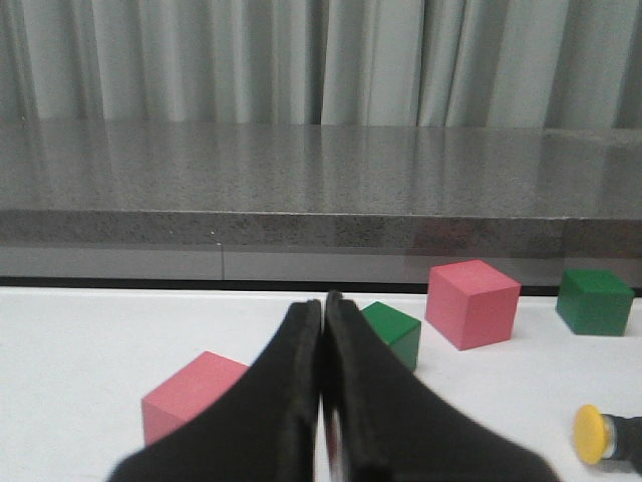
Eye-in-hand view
camera to the pink cube at x=473, y=298 distance pls
Give it in cm. 45.2 centimetres.
What width must the gripper clear to close on the pink cube at x=473, y=298 in cm? 8.3 centimetres.
Distance, the green cube at x=594, y=300 to the pink cube at x=473, y=298 in cm? 13.2 centimetres.
I'd like the distance from the camera to the green cube at x=594, y=300. Give it in cm. 48.6 centimetres.
